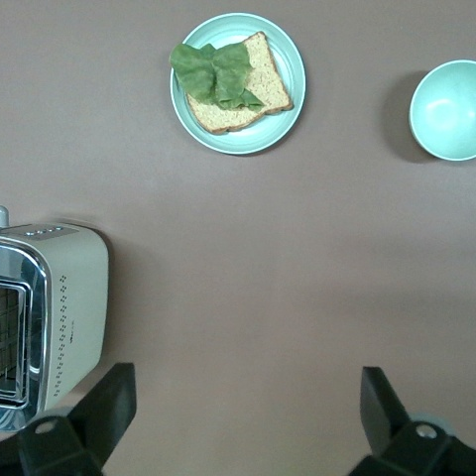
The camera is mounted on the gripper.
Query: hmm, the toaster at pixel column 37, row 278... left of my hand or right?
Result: left
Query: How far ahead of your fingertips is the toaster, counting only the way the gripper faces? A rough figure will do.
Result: about 29 cm
